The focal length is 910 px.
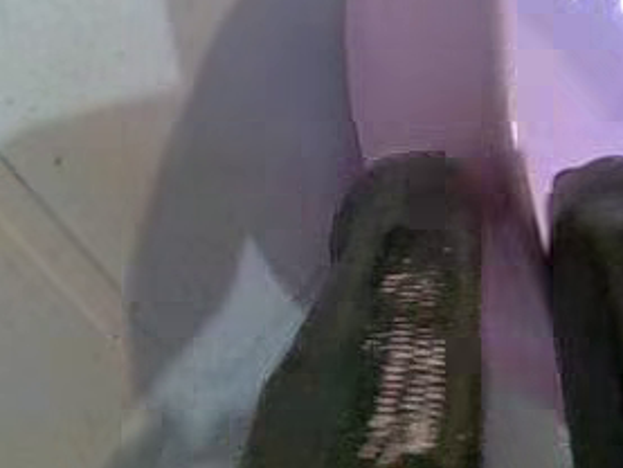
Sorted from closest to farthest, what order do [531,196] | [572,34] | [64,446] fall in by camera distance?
[531,196]
[64,446]
[572,34]

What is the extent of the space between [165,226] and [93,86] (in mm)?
21

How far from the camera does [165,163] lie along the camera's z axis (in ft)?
0.423

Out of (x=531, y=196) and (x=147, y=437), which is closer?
(x=531, y=196)

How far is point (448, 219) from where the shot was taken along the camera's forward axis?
0.078m

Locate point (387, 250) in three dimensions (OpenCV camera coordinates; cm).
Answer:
(0.6, 0.1, 7.3)

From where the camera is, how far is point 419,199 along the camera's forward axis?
0.081m

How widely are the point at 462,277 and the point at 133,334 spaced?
61 mm

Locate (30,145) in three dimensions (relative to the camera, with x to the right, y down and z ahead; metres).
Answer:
(-0.035, -0.012, 0.120)

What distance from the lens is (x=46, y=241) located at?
11.8 centimetres

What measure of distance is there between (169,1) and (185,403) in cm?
5.6

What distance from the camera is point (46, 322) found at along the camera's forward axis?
0.382 ft

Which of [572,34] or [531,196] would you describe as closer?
[531,196]

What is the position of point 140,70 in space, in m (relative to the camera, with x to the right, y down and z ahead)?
(-0.023, -0.023, 0.129)

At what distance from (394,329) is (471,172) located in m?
0.034

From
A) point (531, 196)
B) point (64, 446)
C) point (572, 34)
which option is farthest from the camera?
point (572, 34)

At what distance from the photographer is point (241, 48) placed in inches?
5.51

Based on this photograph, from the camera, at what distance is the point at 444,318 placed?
6.8 centimetres

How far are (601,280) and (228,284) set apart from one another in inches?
2.74

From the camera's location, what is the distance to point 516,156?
0.092 meters

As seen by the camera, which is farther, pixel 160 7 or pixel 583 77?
pixel 583 77

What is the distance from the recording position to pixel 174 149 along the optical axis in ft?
0.426
